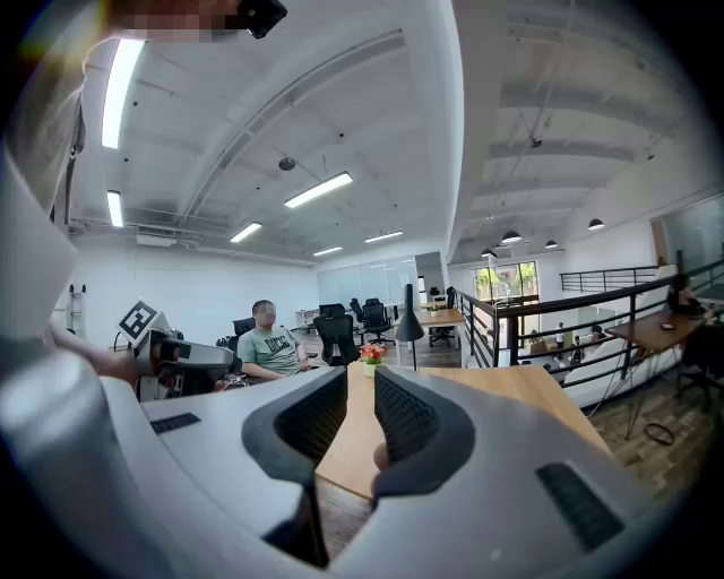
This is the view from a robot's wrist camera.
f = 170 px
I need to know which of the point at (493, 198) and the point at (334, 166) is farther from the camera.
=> The point at (493, 198) is further.
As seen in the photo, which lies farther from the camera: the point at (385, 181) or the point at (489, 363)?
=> the point at (385, 181)
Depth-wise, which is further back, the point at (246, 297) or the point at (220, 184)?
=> The point at (246, 297) is further away.
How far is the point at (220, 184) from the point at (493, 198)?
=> About 20.9 ft apart.
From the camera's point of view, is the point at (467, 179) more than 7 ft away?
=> No
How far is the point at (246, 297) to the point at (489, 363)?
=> That's roughly 19.2 ft.
